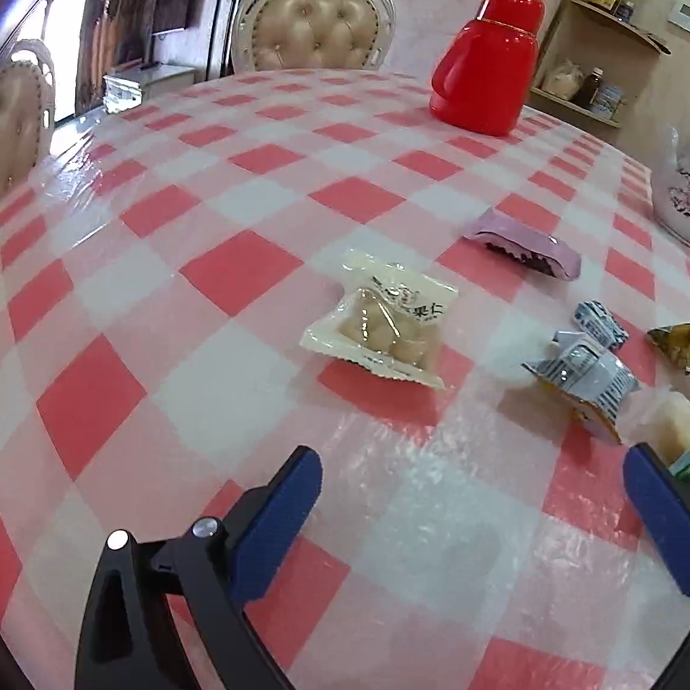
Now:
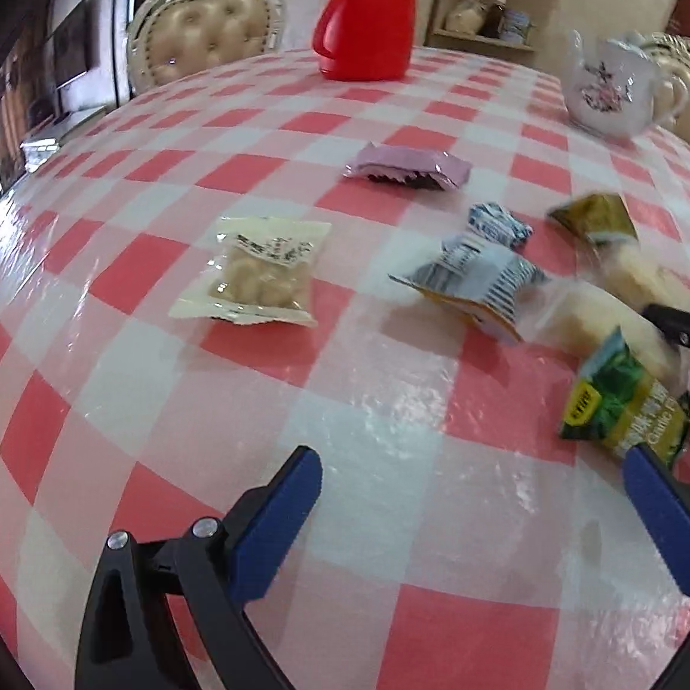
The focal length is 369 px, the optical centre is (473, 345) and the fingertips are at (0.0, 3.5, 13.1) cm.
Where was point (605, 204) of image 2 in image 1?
out of view
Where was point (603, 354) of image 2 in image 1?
[681, 464]
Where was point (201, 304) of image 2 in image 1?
[333, 341]
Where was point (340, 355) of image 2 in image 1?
[459, 424]
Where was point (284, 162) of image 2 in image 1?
[400, 201]
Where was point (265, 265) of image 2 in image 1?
[398, 317]
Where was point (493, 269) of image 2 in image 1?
[606, 375]
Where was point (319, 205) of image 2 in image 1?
[440, 261]
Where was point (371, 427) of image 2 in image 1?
[481, 495]
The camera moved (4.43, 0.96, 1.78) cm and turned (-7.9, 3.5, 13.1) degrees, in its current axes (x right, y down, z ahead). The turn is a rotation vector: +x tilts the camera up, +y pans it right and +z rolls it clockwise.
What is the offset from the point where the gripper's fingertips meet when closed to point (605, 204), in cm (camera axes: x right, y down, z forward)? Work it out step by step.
In image 1: out of view, so can't triangulate
Depth by eye ≈ 22.0 cm
Right of the camera ≈ 8.7 cm
Down from the camera ≈ -9.3 cm
Offset = (right, down, depth) - fingertips = (8.7, -9.3, 22.0) - (0.0, 3.5, 13.1) = (8.7, -12.8, 8.9) cm
Between the fingers? no
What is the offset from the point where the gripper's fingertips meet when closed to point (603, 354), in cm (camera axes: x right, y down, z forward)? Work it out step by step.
In image 1: (681, 464)
Lens distortion: too large to triangulate
Depth by eye ≈ 14.5 cm
Right of the camera ≈ 5.3 cm
Down from the camera ≈ 0.4 cm
Offset = (right, down, depth) - fingertips = (5.3, 0.4, 14.5) - (0.0, 3.5, 13.1) = (5.3, -3.1, 1.4) cm
Between the fingers? no
